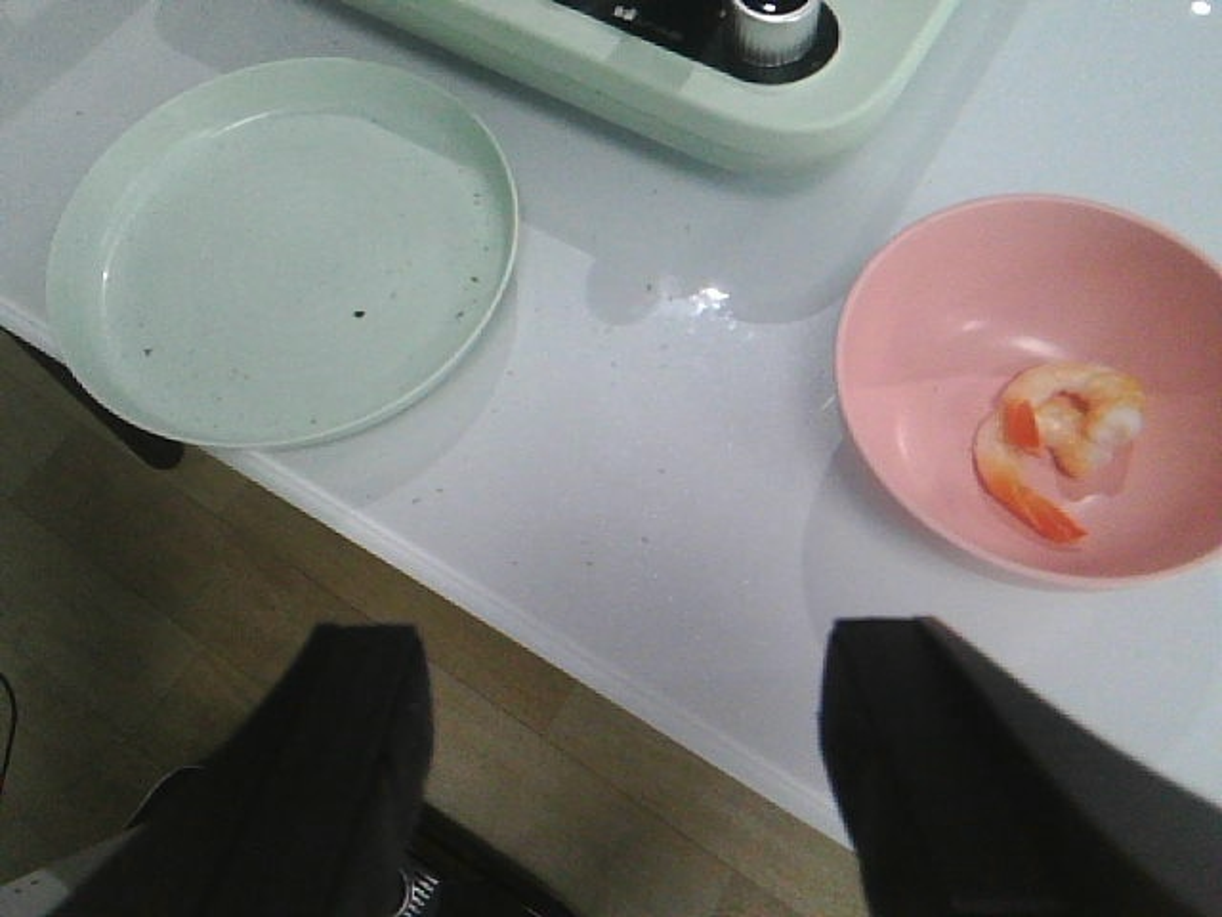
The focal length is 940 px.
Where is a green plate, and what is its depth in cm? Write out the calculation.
Pixel: (281, 256)
Opposite edges: (52, 253), (512, 253)
Apparent size = 512 - 52 = 460 px
Real size ~ 18.2 cm
Distance from the camera = focal length * real size / apparent size = 940 * 18.2 / 460 = 37.2 cm
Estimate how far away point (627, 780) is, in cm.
103.9
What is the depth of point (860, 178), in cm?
39.7
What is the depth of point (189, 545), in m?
1.198
